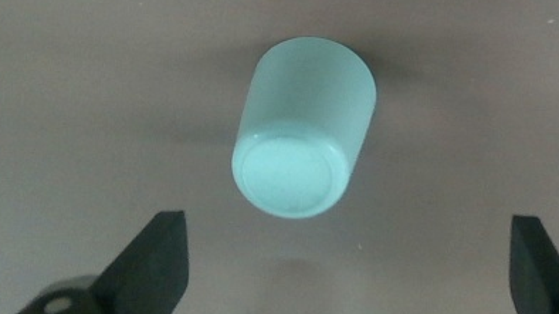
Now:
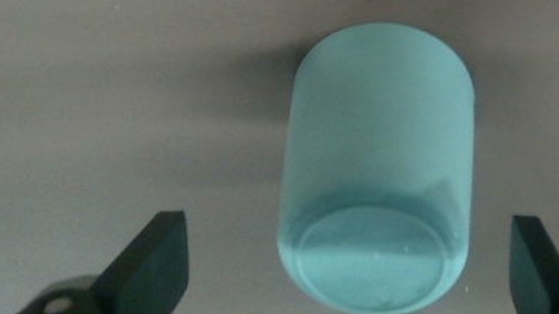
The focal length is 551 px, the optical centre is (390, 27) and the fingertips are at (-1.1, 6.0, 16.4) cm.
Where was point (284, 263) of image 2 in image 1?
[233, 169]
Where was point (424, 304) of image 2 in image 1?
[317, 212]
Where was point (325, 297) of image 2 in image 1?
[255, 197]
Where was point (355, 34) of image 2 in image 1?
[300, 43]
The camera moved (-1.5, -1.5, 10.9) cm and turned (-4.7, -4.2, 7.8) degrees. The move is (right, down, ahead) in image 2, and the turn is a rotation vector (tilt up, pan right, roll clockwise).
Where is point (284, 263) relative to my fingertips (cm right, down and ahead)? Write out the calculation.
In image 1: (233, 169)
Lens distortion: small
Corrected for the turn = (233, 169) rotated by (4.7, 4.2, -7.8) degrees = (295, 136)
Disparity in y = 136 - 263 = -127 px
Pixels from centre = 136 - 27 = 109 px
Depth = (focal length × move down - pixels from centre × move ahead) / disparity = (551 × (-1.5) - 109 × 10.9) / (-127) = (-826.5 - 1188.1) / (-127) = -2014.6 / (-127) = 15.9 cm
Right of the camera = (x - centre x) × depth / focal length = (284 - 390) × 15.9 / 551 = -3.1 cm
Down from the camera = (y - centre y) × depth / focal length = (263 - 27) × 15.9 / 551 = 6.8 cm
From the fingertips = (right, down, depth) - fingertips = (-3.1, 6.8, 15.9) - (-1.1, 6.0, 16.4) = (-2.0, 0.8, -0.5) cm
Between the fingers? maybe
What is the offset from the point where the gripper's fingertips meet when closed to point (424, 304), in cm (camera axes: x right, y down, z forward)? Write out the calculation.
In image 1: (317, 212)
Lens distortion: small
Corrected for the turn = (317, 212) rotated by (4.7, 4.2, -7.8) degrees = (381, 167)
Disparity in y = 167 - 304 = -137 px
Pixels from centre = 167 - 27 = 140 px
Depth = (focal length × move down - pixels from centre × move ahead) / disparity = (551 × (-1.5) - 140 × 10.9) / (-137) = (-826.5 - 1526) / (-137) = -2352.5 / (-137) = 17.2 cm
Right of the camera = (x - centre x) × depth / focal length = (424 - 390) × 17.2 / 551 = 1.1 cm
Down from the camera = (y - centre y) × depth / focal length = (304 - 27) × 17.2 / 551 = 8.6 cm
From the fingertips = (right, down, depth) - fingertips = (1.1, 8.6, 17.2) - (-1.1, 6.0, 16.4) = (2.2, 2.6, 0.8) cm
Between the fingers? no
